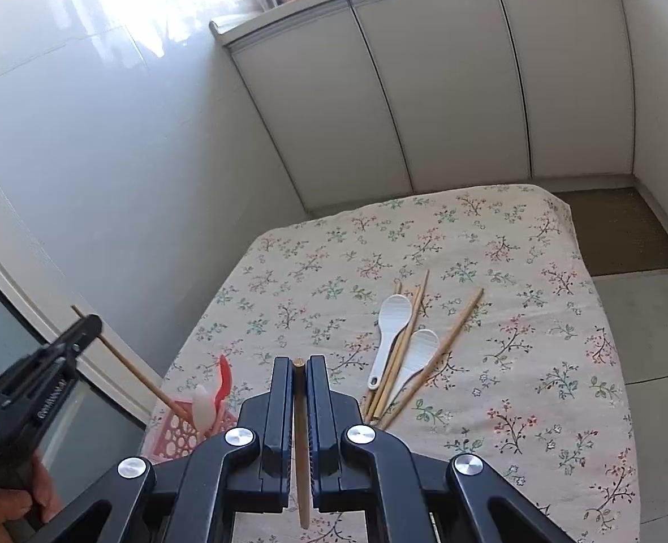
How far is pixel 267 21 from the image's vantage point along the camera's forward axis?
78.9 centimetres

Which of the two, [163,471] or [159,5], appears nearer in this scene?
[163,471]

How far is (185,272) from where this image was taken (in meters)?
0.716

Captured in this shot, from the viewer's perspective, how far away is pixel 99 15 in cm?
45.9

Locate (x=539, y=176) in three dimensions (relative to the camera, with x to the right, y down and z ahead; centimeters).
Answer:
(66.0, -30.1, 93.9)

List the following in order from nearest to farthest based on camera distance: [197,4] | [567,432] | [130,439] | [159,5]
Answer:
1. [567,432]
2. [130,439]
3. [159,5]
4. [197,4]

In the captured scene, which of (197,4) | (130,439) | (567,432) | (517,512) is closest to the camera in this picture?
(517,512)

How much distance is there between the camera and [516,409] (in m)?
0.303

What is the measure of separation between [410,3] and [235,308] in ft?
2.835

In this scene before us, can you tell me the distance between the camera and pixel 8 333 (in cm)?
27.2

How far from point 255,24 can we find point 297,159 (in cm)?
47.5

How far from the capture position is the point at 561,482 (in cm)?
22.8

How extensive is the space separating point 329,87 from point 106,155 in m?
0.657

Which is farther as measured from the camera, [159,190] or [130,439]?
[159,190]

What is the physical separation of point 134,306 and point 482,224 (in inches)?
25.08

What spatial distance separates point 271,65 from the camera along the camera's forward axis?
899 millimetres

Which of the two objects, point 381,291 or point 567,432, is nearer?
point 567,432

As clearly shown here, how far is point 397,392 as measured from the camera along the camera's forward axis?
371 millimetres

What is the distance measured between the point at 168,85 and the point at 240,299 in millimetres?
550

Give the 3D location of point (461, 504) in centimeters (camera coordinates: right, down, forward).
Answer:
(2.8, 4.8, 5.8)

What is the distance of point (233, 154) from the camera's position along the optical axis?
0.900m

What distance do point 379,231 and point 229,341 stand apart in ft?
1.020

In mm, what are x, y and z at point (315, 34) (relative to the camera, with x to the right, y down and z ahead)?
(-36, -664, 812)
